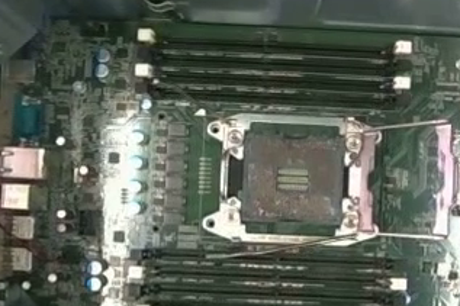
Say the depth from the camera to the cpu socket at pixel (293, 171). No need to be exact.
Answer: 13 inches
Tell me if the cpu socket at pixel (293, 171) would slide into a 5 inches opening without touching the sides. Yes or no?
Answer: yes
